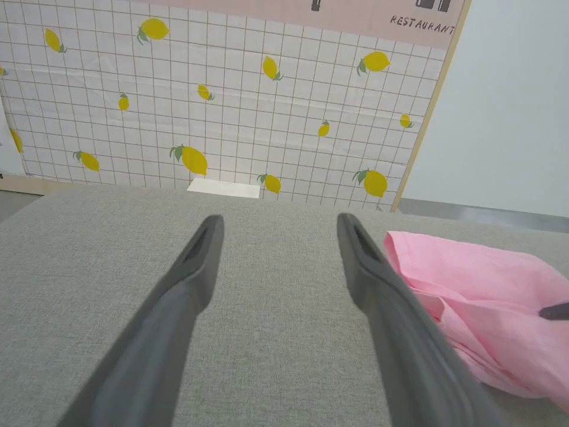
Which of these is closer to the viewer: the lemon-patterned wall panel @ (186, 89) or the garment @ (483, 284)? Use a full sentence. From the camera's viewpoint, the closer of the lemon-patterned wall panel @ (186, 89) and the garment @ (483, 284) is the garment.
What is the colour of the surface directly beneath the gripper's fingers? Grey
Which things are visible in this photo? A pink cloth item on a grey surface, two gripper fingers, and a panel decorated with lemons are visible.
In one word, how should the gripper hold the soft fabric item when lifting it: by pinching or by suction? Pinching
